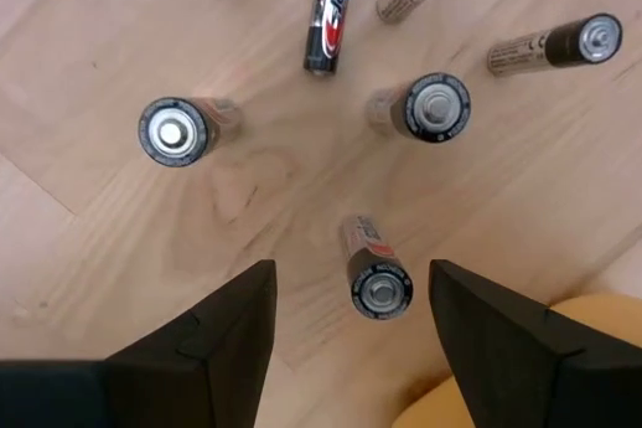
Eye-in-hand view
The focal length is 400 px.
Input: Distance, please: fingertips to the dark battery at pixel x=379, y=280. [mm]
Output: The dark battery at pixel x=379, y=280 is 22 millimeters away.
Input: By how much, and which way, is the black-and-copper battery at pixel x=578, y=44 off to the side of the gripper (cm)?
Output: Maybe 4.5 centimeters right.
